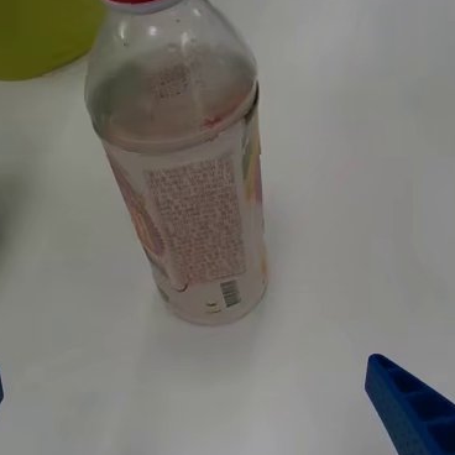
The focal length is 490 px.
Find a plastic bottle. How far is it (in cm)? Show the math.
Position in the image: (182, 142)
Edge pixels: (87, 108), (257, 100)
Size in the image = sqrt((257 - 87)^2 + (108 - 100)^2) = 170 px
True size ≈ 6.5 cm
Distance from the camera = focal length * true size / size in the image = 490 * 6.5 / 170 = 18.7 cm
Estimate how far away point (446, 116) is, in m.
0.354
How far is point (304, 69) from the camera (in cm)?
41.0
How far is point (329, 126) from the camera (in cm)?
36.7
